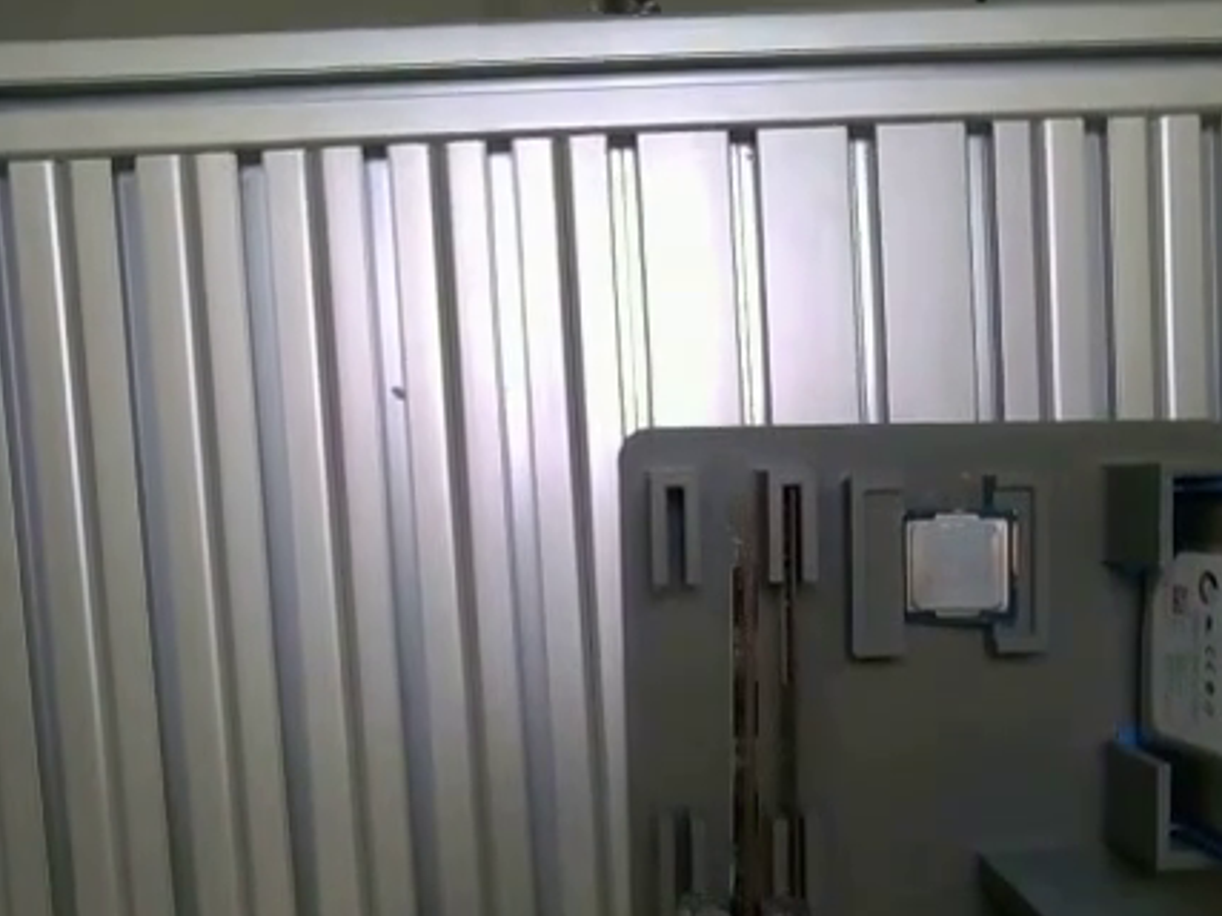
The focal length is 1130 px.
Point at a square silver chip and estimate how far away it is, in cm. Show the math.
Pixel: (957, 553)
Opposite edges: (905, 565), (1011, 565)
Size in pixels = 1011 - 905 = 106 px
True size: about 3.4 cm
Depth = focal length * true size / size in pixels = 1130 * 3.4 / 106 = 36.2 cm
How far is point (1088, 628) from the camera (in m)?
0.372
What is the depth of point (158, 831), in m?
0.367
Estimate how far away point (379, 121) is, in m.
0.356
